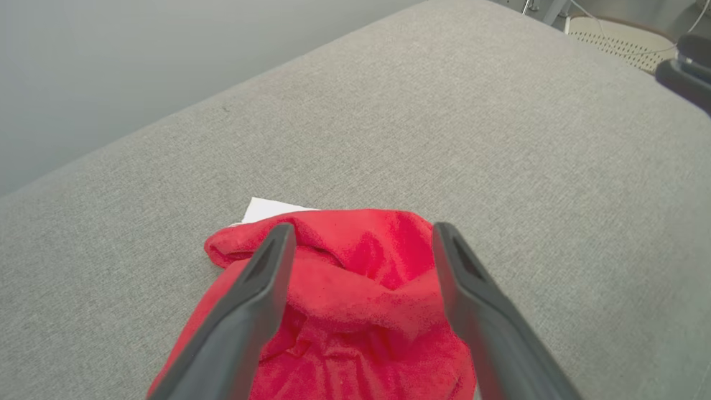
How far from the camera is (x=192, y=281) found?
244mm

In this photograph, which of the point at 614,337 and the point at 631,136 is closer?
the point at 614,337

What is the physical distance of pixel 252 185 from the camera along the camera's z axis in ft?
0.986

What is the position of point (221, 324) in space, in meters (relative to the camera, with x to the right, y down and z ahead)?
(-0.028, 0.026, 0.070)

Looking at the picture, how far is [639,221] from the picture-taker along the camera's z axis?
11.86 inches

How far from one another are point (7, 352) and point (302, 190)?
23.0 centimetres

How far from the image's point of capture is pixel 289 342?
17.2 centimetres

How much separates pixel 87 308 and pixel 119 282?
0.025 meters

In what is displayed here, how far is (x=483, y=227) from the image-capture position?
0.282m

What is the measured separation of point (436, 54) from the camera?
1.446 feet

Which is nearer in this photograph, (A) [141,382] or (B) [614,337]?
(A) [141,382]

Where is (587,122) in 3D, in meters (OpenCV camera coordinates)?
(0.243, -0.082, 0.369)

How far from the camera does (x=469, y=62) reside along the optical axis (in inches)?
16.96

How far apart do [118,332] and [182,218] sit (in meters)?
0.093

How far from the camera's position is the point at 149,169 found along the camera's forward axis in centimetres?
31.4

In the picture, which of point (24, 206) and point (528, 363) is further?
point (24, 206)

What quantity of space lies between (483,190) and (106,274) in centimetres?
30.5

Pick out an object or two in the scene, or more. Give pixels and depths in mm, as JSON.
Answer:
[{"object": "garment", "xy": [357, 365], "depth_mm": 164}]
